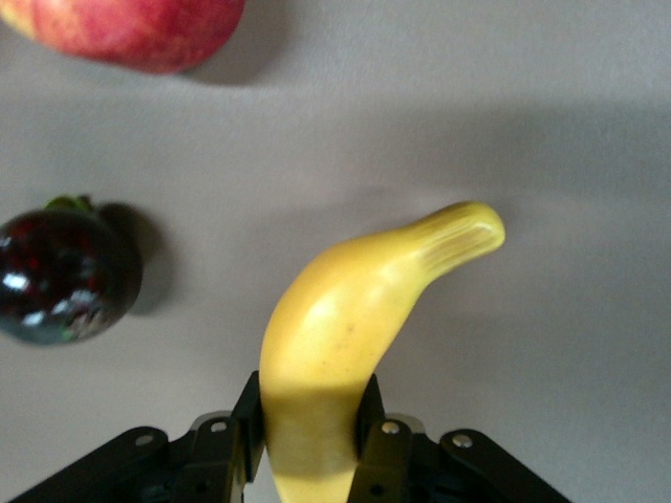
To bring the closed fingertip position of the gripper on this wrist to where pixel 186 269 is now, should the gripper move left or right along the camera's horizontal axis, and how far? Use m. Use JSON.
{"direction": "left", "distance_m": 0.065}

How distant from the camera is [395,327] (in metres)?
0.12

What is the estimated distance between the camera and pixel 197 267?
0.653ft

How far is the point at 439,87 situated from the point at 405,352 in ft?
0.39

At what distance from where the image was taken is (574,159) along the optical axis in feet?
0.51

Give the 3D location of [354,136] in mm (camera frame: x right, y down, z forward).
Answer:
(6, -48, 164)

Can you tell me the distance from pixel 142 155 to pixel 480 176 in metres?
0.15

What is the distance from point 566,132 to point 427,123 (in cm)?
5.2

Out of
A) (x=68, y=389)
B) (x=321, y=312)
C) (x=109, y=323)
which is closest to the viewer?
(x=321, y=312)

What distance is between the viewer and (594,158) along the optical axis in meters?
0.15

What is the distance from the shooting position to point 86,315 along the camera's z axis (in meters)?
0.17

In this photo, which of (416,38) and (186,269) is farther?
(186,269)

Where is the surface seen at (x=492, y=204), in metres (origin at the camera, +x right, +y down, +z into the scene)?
(0.063, -0.021, 0.166)

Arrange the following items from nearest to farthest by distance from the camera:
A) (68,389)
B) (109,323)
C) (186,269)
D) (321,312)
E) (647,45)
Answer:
(321,312), (647,45), (109,323), (186,269), (68,389)

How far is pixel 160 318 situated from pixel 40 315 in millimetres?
61

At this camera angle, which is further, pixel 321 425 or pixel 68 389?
pixel 68 389

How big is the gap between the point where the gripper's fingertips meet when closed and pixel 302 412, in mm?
45

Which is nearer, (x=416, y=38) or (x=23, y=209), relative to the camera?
(x=416, y=38)

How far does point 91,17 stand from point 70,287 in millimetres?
102

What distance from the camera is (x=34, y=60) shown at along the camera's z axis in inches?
6.87

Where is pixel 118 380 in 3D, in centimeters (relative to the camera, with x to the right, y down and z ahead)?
(-12.9, 7.3, 23.6)

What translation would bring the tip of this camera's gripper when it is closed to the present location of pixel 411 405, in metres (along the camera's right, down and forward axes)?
(0.048, 0.015, 0.045)

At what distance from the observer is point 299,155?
171 mm

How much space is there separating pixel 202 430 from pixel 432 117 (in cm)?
13.5

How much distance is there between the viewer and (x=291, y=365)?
4.70 inches

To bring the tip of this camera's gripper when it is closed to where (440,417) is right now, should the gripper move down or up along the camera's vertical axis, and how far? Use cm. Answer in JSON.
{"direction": "down", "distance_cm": 2.2}

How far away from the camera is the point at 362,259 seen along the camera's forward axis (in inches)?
4.69
